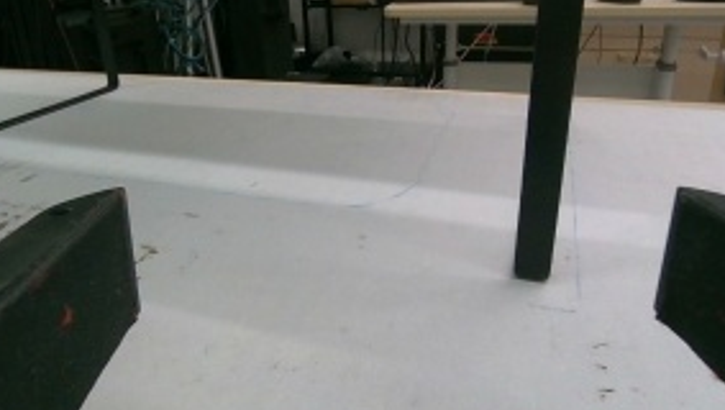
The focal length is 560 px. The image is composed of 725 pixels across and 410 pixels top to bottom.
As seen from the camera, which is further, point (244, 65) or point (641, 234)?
point (244, 65)

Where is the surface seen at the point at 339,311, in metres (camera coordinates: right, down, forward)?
(-0.008, 0.035, 0.186)

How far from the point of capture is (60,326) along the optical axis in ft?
0.23

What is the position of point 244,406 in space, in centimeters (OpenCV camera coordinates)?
(-3.1, 5.3, 14.8)

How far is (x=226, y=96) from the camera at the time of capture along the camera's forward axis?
43.9cm

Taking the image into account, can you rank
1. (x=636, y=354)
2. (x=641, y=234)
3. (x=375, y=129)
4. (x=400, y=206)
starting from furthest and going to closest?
(x=375, y=129), (x=400, y=206), (x=641, y=234), (x=636, y=354)

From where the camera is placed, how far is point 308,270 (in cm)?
20.8

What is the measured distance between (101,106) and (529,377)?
384 millimetres

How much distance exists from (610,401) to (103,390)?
0.14m

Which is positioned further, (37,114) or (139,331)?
(37,114)

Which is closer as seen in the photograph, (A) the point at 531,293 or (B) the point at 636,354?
(B) the point at 636,354

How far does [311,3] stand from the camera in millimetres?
3097

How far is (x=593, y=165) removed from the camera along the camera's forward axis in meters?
0.29

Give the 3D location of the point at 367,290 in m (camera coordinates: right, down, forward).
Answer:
(0.002, 0.030, 0.197)

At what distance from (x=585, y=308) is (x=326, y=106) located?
26.3 cm

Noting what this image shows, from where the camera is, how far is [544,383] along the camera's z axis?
0.16 metres

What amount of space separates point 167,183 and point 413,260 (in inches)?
5.64

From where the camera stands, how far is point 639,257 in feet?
0.69

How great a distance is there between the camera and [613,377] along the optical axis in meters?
0.16

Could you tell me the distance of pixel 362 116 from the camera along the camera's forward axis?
0.38 meters

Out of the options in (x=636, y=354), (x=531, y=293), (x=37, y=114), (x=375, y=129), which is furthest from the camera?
(x=37, y=114)

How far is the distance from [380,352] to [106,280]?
99 millimetres

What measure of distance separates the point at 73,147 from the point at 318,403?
268 mm
